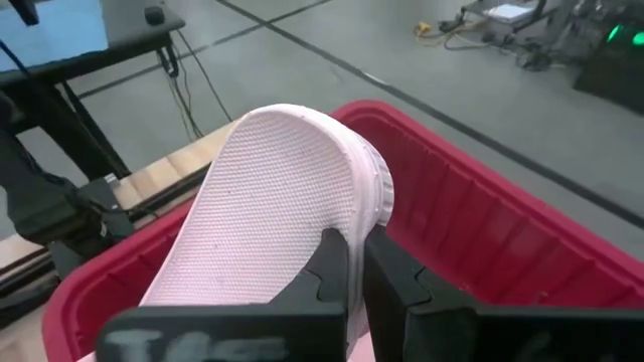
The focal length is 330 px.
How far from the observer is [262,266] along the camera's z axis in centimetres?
12.6

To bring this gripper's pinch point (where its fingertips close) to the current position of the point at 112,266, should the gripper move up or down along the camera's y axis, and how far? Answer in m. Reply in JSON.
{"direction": "down", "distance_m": 0.068}

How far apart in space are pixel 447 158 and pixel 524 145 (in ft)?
6.133

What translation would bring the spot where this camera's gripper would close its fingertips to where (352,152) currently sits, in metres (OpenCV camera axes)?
(-0.001, -0.029, 0.001)

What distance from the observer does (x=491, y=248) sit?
1.310ft

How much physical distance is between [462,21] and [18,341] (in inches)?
133.35

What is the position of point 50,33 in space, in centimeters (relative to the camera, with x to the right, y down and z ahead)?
(-66.9, -36.5, 79.8)

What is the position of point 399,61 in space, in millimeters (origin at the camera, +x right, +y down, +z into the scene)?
(608, -955, 2591)

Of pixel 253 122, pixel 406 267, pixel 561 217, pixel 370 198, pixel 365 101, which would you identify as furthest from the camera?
pixel 365 101

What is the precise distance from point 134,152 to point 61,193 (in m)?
1.832

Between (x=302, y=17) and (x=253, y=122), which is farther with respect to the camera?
(x=302, y=17)

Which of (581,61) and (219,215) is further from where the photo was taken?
(581,61)

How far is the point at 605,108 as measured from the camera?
211.1cm

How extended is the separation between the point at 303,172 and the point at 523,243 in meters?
0.330

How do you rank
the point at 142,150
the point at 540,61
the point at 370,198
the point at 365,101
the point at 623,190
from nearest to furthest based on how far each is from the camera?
the point at 370,198, the point at 365,101, the point at 623,190, the point at 142,150, the point at 540,61

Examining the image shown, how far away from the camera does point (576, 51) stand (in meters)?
2.435

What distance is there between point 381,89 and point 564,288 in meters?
2.164

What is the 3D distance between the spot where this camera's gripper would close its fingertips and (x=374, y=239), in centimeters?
1.7

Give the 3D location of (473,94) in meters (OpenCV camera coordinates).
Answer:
(1.050, -0.617, 2.280)

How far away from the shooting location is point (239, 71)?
101.82 inches

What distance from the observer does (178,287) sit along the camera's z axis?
138mm

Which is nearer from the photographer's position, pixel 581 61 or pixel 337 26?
pixel 581 61

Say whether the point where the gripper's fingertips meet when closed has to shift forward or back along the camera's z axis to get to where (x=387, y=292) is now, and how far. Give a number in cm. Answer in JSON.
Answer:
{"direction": "back", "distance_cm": 3.8}

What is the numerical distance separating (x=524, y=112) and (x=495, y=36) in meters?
0.986

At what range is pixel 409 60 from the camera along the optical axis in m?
2.596

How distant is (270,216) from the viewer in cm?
12.8

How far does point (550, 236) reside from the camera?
1.055ft
